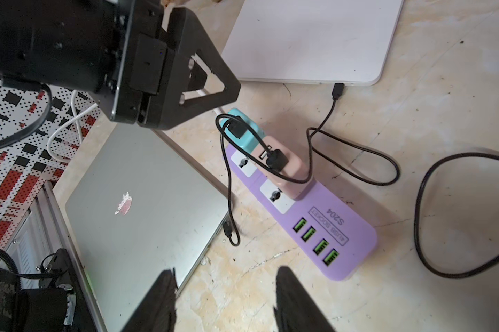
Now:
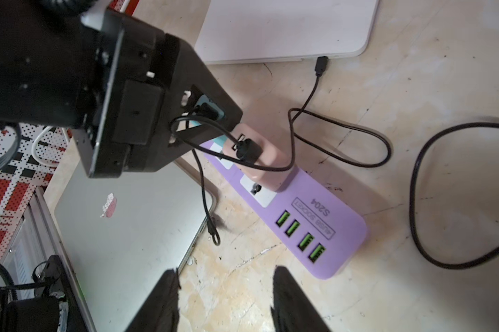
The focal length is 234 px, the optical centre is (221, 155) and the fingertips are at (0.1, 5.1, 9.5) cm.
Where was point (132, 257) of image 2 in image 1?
[145, 253]
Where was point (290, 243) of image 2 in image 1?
[306, 247]
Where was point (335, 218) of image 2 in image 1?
[348, 227]
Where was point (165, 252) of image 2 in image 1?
[181, 251]
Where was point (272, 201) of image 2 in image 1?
[290, 208]
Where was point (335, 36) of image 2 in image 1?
[351, 66]
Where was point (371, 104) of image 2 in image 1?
[382, 129]
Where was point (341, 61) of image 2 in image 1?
[356, 88]
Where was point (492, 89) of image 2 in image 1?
[488, 125]
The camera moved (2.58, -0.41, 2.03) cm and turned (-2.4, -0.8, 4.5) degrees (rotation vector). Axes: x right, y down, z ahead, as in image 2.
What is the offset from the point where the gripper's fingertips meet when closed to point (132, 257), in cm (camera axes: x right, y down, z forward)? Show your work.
In image 1: (145, 253)
Lens distortion: small
With the camera's turn undone = (145, 253) rotated by (2.4, 0.8, -4.5) degrees = (157, 247)
Shift in x = 157 - 132 = 25 px
Pixels from centre = 157 - 221 = -64 px
Depth = (focal length · move right - pixels from centre · move ahead) / shift = (234 · 2.58 - (-64) · 2.03) / 25 = (603.72 - (-129.92)) / 25 = 733.64 / 25 = 29.3 cm
Right of the camera ≈ -11.2 cm
Down from the camera ≈ 11.9 cm
From the fingertips = (right, down, depth) - fingertips = (-11.2, 11.9, 29.3) - (0.1, 5.1, 9.5) = (-11.3, 6.8, 19.8) cm
Would closing now pinch that exact spot? no
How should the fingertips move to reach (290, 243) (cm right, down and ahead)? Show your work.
In image 1: (306, 247)
Lens distortion: small
With the camera's turn undone = (306, 247) rotated by (2.4, 0.8, -4.5) degrees = (315, 229)
Shift in x = 315 - 290 = 25 px
Pixels from centre = 315 - 221 = 94 px
Depth = (focal length · move right - pixels from centre · move ahead) / shift = (234 · 2.58 - 94 · 2.03) / 25 = (603.72 - 190.82) / 25 = 412.9 / 25 = 16.5 cm
Right of the camera ≈ 4.9 cm
Down from the camera ≈ 5.8 cm
From the fingertips = (right, down, depth) - fingertips = (4.9, 5.8, 16.5) - (0.1, 5.1, 9.5) = (4.8, 0.7, 7.0) cm
Would closing now pinch that exact spot? no
